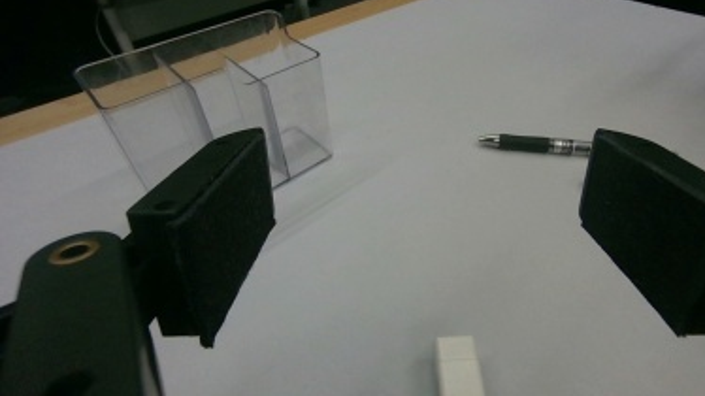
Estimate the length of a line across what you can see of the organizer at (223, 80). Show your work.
Actual span ≈ 12.3 cm
Edges: (119, 144), (321, 83)
Apparent span = √((321 - 119)² + (144 - 83)²) = 211 px
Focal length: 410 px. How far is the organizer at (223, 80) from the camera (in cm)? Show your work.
Distance = focal length · actual span / apparent span = 410 · 12.3 / 211 = 23.9 cm
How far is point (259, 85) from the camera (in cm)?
24.6
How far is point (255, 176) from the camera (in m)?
0.094
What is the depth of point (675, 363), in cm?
19.9
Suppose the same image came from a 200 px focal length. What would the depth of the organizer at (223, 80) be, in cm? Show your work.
Distance = focal length · actual span / apparent span = 200 · 12.3 / 211 = 11.7 cm
